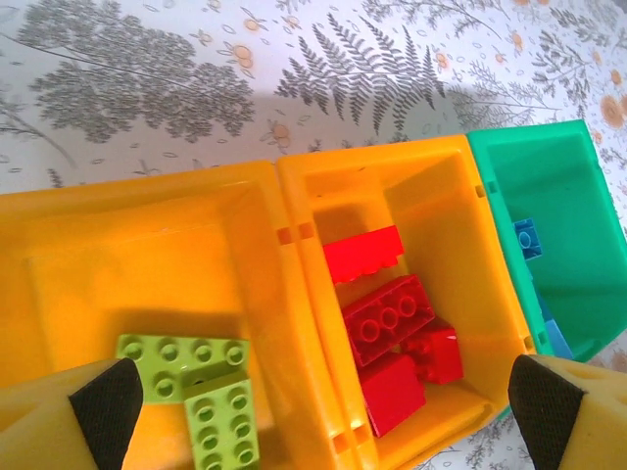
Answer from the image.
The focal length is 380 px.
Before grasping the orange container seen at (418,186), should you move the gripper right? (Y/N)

Y

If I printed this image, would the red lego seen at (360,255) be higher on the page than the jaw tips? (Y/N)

Y.

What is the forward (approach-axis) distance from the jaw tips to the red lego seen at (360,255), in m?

0.129 meters more.

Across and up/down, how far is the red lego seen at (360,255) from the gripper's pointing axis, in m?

The sideways and vertical offset from the gripper's axis to the red lego seen at (360,255) is 0.023 meters right and 0.037 meters down.

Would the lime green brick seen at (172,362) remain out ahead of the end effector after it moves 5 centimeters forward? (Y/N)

Y

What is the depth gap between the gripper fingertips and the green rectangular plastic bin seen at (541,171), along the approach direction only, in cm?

22.2 centimeters in the pointing direction.

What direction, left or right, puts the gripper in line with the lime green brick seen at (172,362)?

For the lime green brick seen at (172,362), it's left.

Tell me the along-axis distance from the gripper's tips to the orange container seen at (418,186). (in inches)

6.7 inches from the fingertips.

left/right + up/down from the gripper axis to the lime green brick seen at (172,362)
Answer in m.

To line the gripper up with the lime green brick seen at (172,362) in its own frame, it should move 0.072 meters left and 0.065 meters down.

